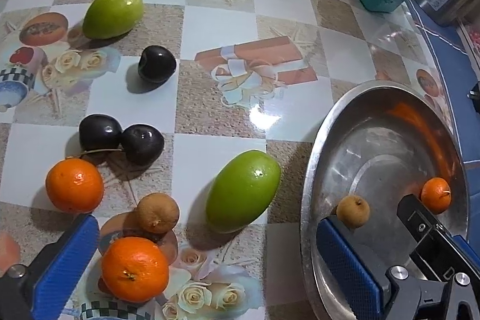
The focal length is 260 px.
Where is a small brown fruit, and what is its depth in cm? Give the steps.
Position in the image: (157, 210)
Edge pixels: (150, 193), (165, 232)
Size in pixels = sqrt((165 - 150)**2 + (232 - 193)**2) = 42 px
Actual size ~ 2.5 cm
Distance = focal length * actual size / size in pixels = 260 * 2.5 / 42 = 15.5 cm
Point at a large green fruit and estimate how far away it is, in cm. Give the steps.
Position in the image: (244, 187)
Edge pixels: (215, 230), (267, 154)
Size in pixels = sqrt((267 - 215)**2 + (230 - 154)**2) = 92 px
Actual size ~ 5.6 cm
Distance = focal length * actual size / size in pixels = 260 * 5.6 / 92 = 15.8 cm
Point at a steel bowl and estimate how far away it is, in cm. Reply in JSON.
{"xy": [382, 141], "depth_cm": 20.7}
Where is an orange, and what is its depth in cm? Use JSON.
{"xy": [74, 184], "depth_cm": 13.2}
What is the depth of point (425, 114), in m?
0.196
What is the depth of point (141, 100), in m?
0.187
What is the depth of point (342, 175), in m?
0.192
